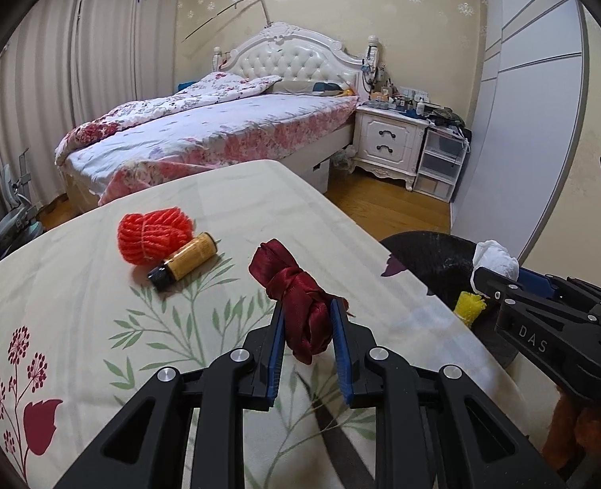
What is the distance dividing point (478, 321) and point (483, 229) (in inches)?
24.34

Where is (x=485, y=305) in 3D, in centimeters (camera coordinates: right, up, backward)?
(30.2, -9.9, -30.7)

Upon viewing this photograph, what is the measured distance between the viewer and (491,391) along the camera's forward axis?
117 millimetres

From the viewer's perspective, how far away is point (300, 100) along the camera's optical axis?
4.458 ft

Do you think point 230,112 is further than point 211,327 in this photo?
Yes

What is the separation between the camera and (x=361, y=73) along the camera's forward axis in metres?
1.659

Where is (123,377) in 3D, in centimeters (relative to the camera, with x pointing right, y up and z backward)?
(-13.2, -9.7, -12.5)

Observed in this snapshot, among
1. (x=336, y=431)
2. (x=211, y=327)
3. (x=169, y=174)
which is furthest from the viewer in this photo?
(x=169, y=174)

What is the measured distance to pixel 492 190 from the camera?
0.727m

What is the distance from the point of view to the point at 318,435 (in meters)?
0.111

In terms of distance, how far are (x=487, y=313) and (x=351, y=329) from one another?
1.237 feet

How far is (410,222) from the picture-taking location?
141.3 centimetres

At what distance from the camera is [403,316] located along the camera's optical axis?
177mm

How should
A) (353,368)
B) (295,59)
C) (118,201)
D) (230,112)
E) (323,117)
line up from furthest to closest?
1. (295,59)
2. (323,117)
3. (230,112)
4. (118,201)
5. (353,368)

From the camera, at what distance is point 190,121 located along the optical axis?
849 mm

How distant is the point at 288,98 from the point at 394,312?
5.364ft

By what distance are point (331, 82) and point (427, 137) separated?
91.5 centimetres

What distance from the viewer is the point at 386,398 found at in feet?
0.175

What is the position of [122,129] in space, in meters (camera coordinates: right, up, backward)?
(-0.936, 0.602, -0.914)

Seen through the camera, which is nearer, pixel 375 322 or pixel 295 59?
pixel 375 322

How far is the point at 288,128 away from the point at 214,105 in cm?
63.2

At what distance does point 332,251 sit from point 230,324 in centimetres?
11.8

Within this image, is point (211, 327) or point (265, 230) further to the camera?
point (265, 230)
